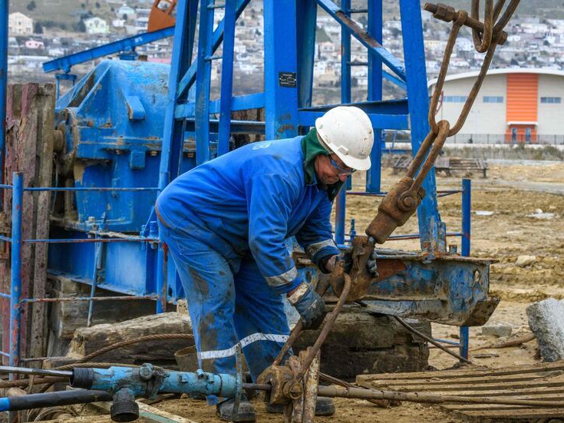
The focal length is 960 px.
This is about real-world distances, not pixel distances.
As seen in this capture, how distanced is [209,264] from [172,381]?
0.95 metres

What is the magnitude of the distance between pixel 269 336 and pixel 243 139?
189 inches

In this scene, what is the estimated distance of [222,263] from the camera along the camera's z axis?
5.46 metres

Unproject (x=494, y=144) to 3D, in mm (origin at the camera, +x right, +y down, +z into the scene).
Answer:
(11748, -3690, 52783)

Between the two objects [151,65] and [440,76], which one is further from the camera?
[151,65]

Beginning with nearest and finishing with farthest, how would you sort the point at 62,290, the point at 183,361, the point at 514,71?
the point at 183,361 < the point at 62,290 < the point at 514,71

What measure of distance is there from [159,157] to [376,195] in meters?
2.42

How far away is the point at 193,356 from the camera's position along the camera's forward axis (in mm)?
6433

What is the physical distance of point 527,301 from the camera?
12.4 meters

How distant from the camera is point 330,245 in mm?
5819

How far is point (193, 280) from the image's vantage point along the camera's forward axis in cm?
549

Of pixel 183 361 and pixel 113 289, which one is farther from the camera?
pixel 113 289

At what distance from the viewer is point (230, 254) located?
218 inches

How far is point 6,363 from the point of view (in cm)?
867

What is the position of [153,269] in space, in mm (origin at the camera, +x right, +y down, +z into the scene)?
(-1182, 528, 8772)

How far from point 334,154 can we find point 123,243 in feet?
14.3

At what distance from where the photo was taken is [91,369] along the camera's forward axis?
14.3 feet

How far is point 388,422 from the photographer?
5.56 metres

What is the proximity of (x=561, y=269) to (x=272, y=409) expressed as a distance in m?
10.2

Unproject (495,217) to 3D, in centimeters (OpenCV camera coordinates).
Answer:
(485, 14, 2172)

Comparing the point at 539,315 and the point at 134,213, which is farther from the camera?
the point at 134,213

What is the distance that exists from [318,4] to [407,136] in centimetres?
4673

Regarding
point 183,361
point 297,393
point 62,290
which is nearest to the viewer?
point 297,393
